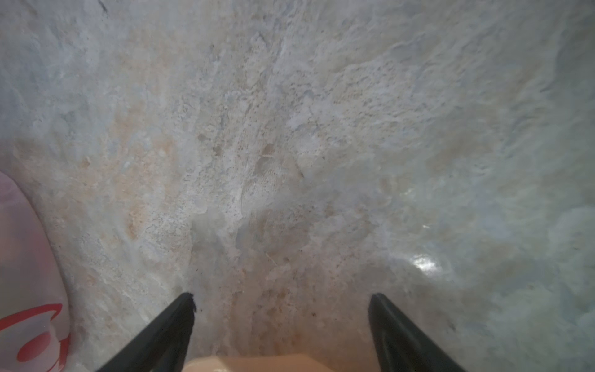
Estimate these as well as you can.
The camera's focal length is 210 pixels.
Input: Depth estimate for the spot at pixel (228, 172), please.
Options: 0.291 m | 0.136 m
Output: 0.136 m
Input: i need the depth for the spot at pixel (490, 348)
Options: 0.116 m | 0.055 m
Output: 0.116 m
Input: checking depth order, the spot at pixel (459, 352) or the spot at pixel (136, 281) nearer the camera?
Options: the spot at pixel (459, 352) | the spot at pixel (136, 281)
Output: the spot at pixel (459, 352)
